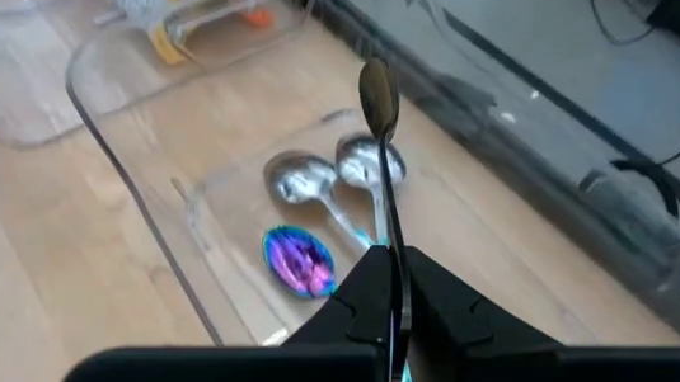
By my estimate, pixel (x=179, y=282) is 22.5 cm from the camera.
The camera is separated from pixel (x=109, y=230) by 23.9 cm.
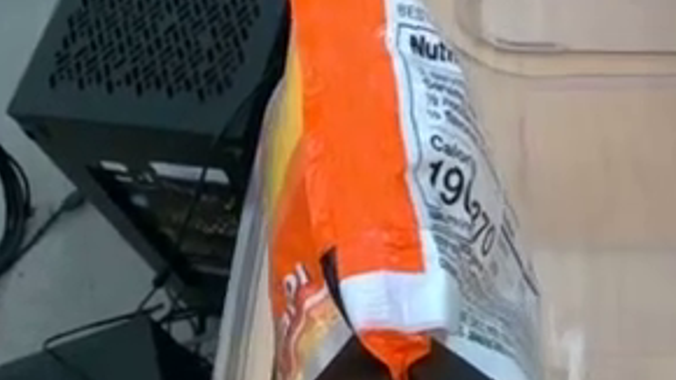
By my estimate, pixel (x=446, y=250) is 10.6 cm from the camera.
The camera is separated from pixel (x=290, y=192) by 11.4 cm.
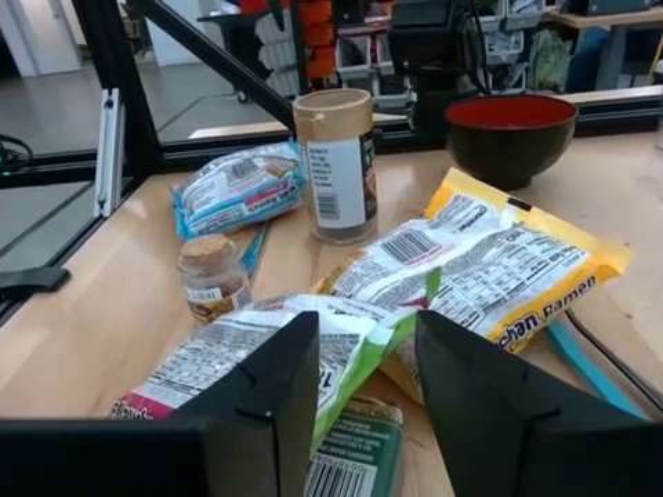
By my estimate, pixel (x=415, y=459) is 20.1 cm from the camera.
The camera is separated from pixel (x=460, y=407) by 7.9 cm.
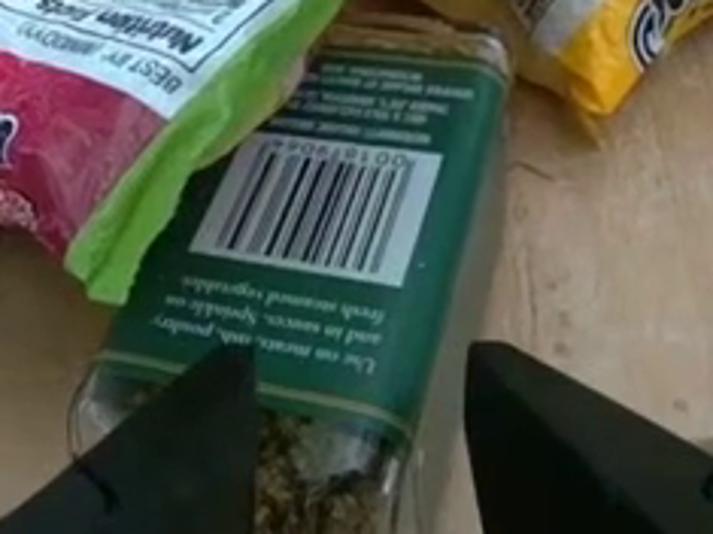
By my estimate, pixel (x=447, y=265) is 12.7 cm from the camera.
The camera is separated from pixel (x=499, y=459) by 9.7 cm.
